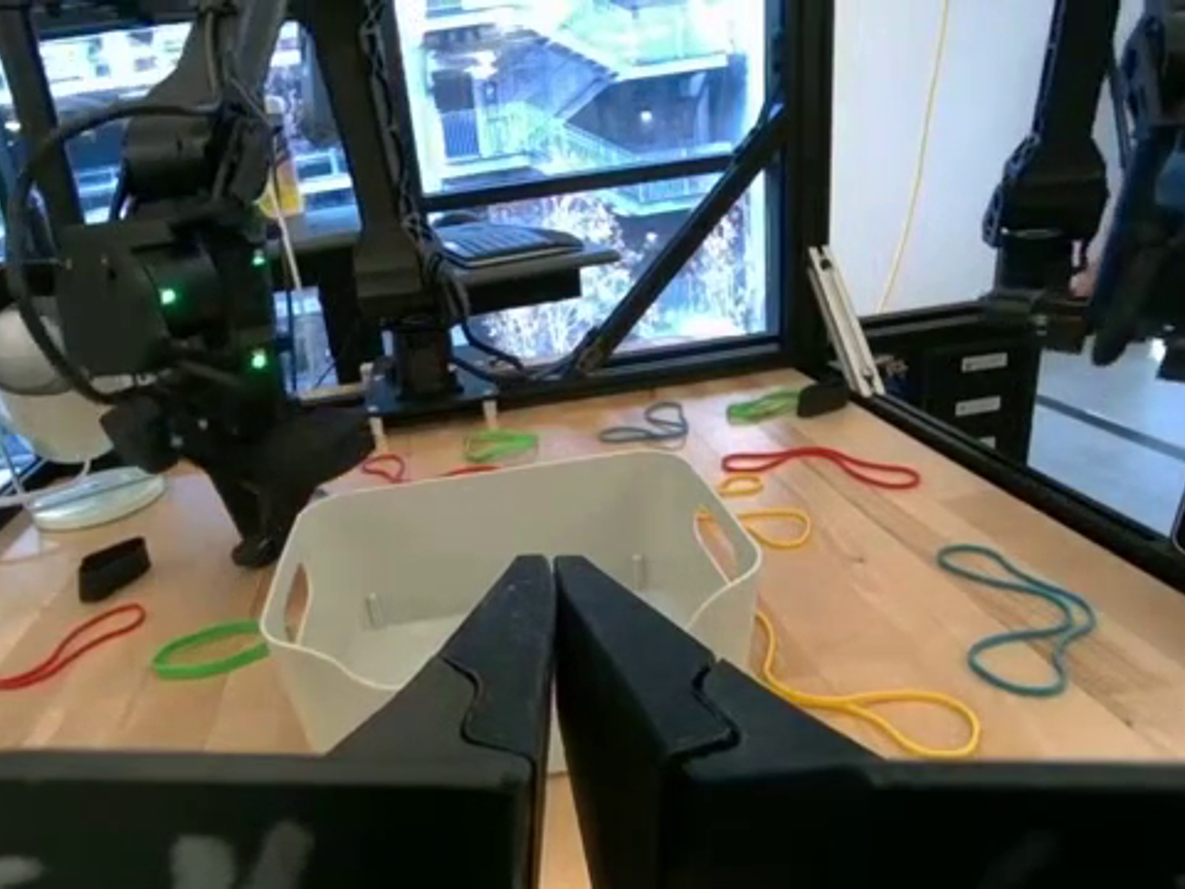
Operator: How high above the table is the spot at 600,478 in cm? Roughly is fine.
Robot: It's 7 cm up.
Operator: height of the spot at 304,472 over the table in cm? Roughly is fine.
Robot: Its height is 8 cm.
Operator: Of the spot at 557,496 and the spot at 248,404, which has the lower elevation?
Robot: It's the spot at 557,496.
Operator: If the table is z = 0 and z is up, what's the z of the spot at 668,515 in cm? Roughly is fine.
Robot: Its height is 5 cm.
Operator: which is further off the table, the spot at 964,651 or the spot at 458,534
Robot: It's the spot at 458,534.
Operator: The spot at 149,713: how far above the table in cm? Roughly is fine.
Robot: It's 0 cm up.
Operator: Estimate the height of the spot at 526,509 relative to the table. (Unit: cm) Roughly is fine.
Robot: It's 6 cm up.
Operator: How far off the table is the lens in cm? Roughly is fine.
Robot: The camera is at 24 cm.
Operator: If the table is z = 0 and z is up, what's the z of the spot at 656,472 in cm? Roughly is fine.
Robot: Its height is 7 cm.
